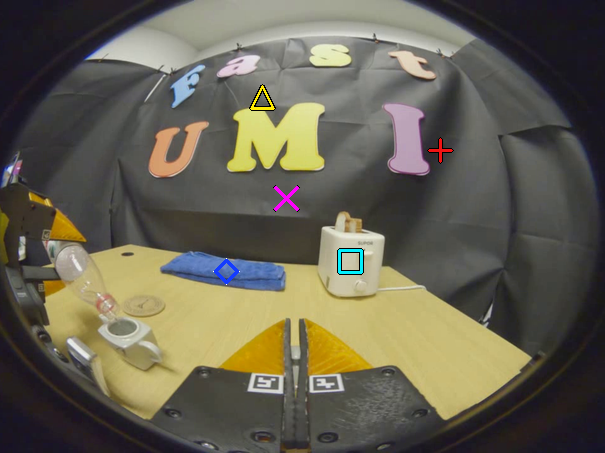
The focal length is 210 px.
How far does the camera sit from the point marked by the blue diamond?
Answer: 0.487 meters
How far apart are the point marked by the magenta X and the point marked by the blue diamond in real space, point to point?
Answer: 0.318 meters
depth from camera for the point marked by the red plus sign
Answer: 0.516 meters
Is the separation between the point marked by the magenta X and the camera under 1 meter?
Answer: yes
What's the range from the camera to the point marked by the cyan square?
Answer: 0.421 meters
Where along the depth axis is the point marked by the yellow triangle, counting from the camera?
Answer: 0.640 meters
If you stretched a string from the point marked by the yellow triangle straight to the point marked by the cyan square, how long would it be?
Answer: 0.753 meters
